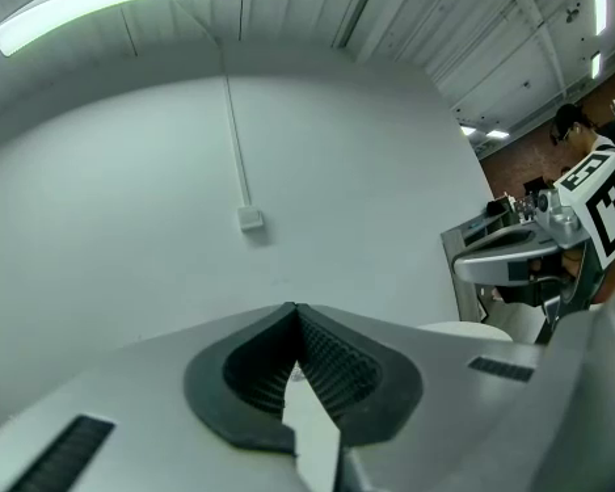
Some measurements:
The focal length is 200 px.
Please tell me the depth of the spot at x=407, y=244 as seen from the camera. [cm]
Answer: 95.4 cm
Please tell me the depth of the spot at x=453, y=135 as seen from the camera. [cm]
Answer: 127.8 cm
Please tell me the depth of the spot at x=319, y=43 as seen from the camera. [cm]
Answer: 99.0 cm
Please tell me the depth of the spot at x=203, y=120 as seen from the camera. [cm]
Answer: 71.3 cm
